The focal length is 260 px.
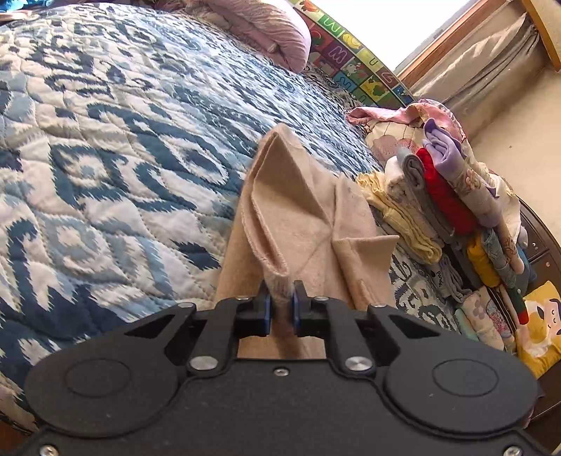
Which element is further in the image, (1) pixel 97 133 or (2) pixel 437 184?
(2) pixel 437 184

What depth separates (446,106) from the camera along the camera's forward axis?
147.7 centimetres

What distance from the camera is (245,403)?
0.048 metres

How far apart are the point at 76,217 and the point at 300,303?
0.171 metres

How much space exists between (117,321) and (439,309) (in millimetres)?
644

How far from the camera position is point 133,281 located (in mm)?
160

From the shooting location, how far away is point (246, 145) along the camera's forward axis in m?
0.373

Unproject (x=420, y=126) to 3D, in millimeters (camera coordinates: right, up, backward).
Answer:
(598, 430, -953)

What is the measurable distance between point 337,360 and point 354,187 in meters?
0.480

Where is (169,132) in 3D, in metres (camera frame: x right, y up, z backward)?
(-0.133, 0.112, -0.276)

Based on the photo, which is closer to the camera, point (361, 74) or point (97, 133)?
point (97, 133)

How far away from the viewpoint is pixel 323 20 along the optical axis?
126.1cm

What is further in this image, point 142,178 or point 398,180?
point 398,180

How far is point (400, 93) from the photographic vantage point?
1.514 meters

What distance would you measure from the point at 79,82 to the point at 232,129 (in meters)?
0.241

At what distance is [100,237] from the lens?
0.158 m

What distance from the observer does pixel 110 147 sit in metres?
0.206

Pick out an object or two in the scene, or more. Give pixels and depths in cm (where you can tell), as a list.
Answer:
- lilac pillow (266, 31): 92.9 cm
- beige garment (309, 224)
- blue-and-white quilt (105, 158): 19.7 cm
